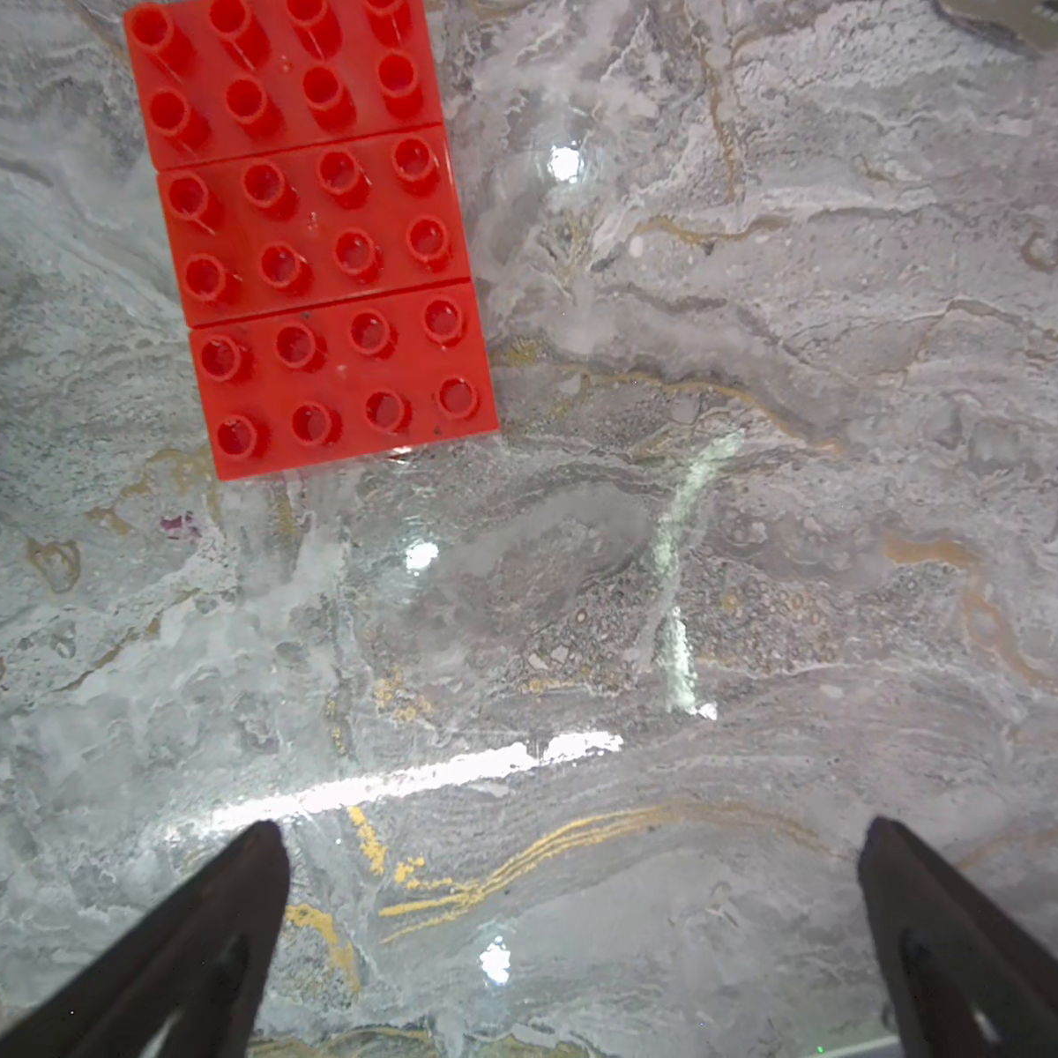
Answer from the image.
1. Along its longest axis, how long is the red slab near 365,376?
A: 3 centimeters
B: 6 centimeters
B
